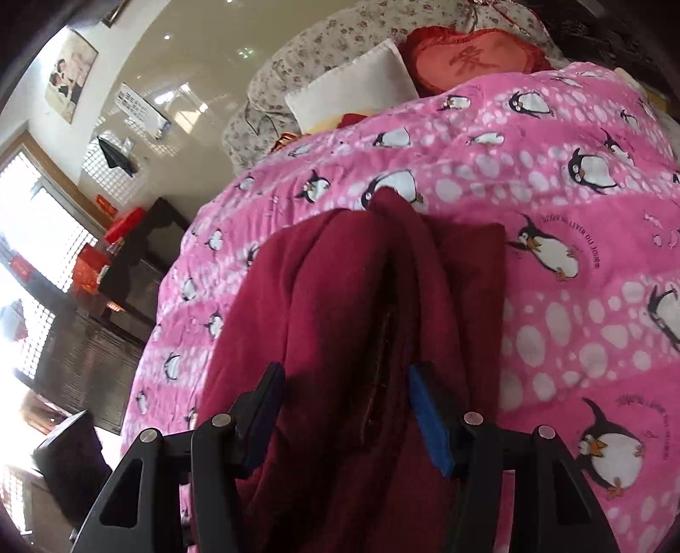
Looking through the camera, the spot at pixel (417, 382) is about 9.6 cm away.
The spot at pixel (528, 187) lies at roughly 15.0 cm from the camera.
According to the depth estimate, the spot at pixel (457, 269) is 13.4 cm from the camera.
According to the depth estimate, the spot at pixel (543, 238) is 13.3 cm from the camera.
